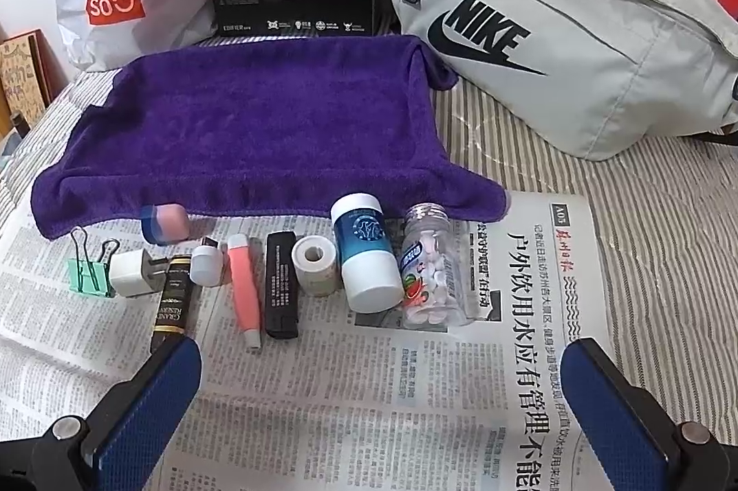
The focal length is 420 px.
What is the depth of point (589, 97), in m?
0.311
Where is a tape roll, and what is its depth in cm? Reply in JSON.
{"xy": [313, 254], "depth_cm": 27.3}
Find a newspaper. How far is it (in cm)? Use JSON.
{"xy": [359, 481], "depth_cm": 19.8}
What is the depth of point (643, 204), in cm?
33.1
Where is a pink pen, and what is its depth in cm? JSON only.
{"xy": [248, 316], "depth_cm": 25.6}
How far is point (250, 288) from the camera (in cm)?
26.7
